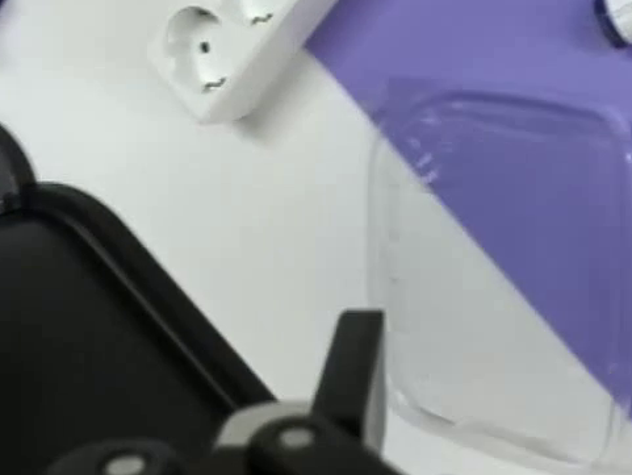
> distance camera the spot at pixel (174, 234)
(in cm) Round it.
55cm.
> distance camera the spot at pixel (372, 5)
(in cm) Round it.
45cm.
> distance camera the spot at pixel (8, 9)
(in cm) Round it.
57cm.
